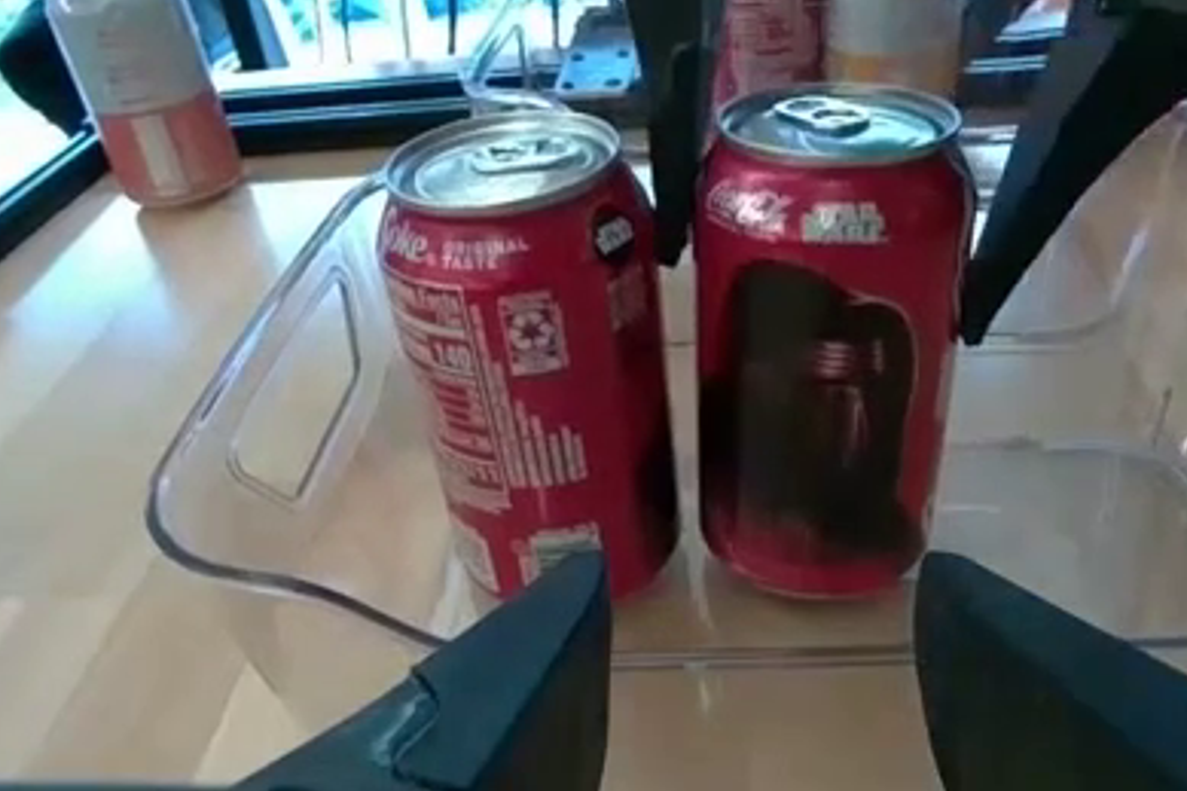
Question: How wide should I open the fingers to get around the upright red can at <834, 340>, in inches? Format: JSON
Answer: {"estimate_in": 2.3}

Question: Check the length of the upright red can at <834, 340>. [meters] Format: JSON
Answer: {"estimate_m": 0.122}

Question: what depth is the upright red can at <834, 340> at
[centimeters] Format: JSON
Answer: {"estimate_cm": 21.5}

